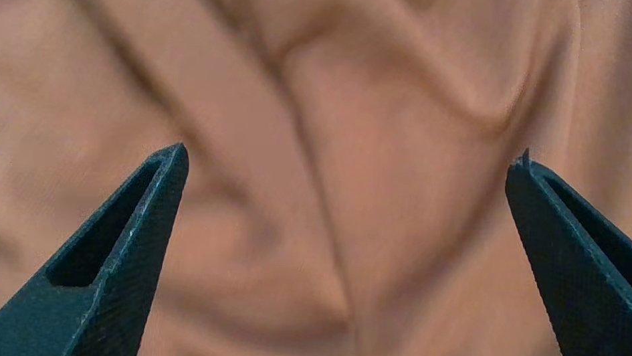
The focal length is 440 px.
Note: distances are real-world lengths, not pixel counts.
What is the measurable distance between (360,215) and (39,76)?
0.155 metres

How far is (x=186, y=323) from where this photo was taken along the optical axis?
20.3 cm

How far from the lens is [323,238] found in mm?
200

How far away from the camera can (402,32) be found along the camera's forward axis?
183mm

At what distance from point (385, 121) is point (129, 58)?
115 millimetres

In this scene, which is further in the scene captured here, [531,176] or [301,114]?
[301,114]

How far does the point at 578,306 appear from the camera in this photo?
0.091 meters

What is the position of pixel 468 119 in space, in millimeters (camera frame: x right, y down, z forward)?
(65, -25, 188)

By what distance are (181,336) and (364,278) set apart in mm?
90

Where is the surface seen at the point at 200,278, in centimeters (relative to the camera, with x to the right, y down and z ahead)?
(-5.2, 4.5, 19.5)

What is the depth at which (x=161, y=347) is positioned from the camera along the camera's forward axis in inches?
8.16

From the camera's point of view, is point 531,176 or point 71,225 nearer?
point 531,176

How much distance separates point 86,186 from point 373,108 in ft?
0.432

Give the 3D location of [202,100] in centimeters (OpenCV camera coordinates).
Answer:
(-5.0, -3.4, 19.4)

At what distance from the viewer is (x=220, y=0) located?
7.23 inches

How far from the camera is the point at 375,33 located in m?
0.183

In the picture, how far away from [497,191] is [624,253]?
0.107 metres

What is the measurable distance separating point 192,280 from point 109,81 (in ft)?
0.315

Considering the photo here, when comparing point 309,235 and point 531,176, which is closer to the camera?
point 531,176

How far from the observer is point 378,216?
0.197 meters

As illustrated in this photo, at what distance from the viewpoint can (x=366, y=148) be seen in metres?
0.192
